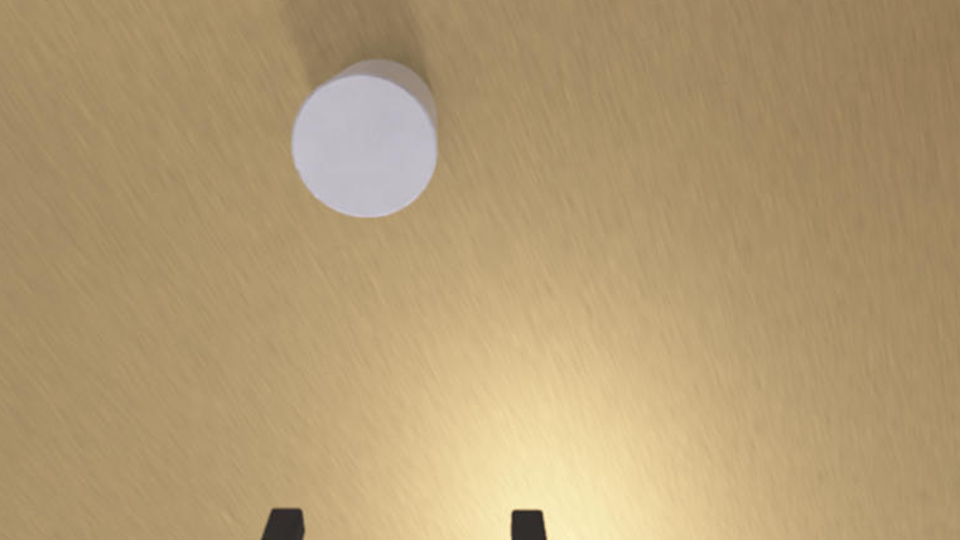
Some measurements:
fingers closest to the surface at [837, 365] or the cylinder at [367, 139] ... the cylinder at [367, 139]
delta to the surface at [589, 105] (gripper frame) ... right 6.2 cm, then up 5.4 cm, then forward 15.7 cm
